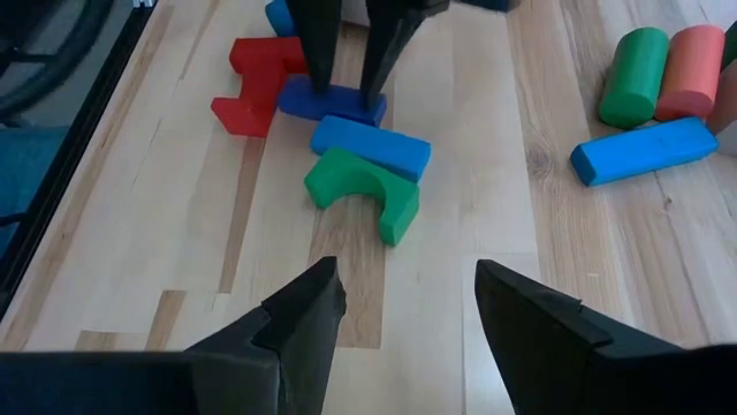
Would a rule saying the gripper must be to the left of the red arched block at (267, 58), in the camera's view, be satisfied?
no
To guard the red arched block at (267, 58) against a sideways collision with the orange-red block at (686, 98), on which side of the red arched block at (267, 58) should a bumper go, right or left?
right
